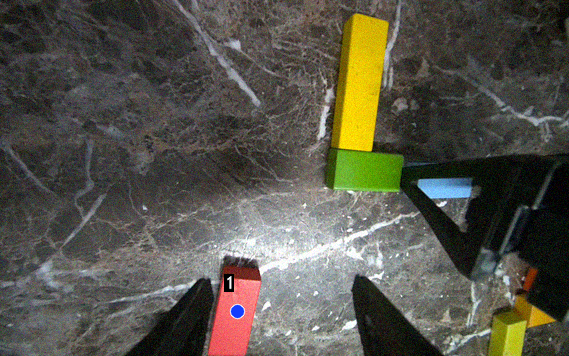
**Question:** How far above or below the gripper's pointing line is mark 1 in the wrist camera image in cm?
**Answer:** down: 6.9

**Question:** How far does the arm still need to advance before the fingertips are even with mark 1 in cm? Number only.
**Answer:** 2.9

